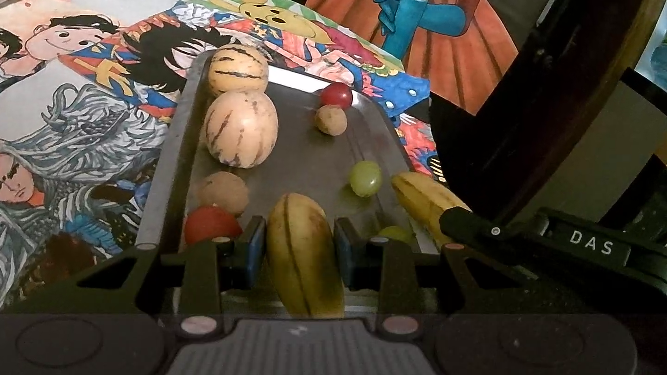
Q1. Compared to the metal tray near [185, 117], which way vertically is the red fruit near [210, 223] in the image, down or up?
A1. down

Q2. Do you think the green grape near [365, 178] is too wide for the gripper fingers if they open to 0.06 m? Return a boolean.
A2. false

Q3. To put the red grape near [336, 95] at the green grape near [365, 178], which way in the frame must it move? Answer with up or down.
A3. down

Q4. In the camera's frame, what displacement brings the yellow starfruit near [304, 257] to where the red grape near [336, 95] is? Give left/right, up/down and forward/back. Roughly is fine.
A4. right: 0.04 m, up: 0.09 m, forward: 0.21 m

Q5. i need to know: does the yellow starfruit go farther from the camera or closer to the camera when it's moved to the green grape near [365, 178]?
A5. farther

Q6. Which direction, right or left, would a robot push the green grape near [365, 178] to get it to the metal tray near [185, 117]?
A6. left

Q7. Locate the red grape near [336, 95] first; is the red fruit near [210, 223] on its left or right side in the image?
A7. left

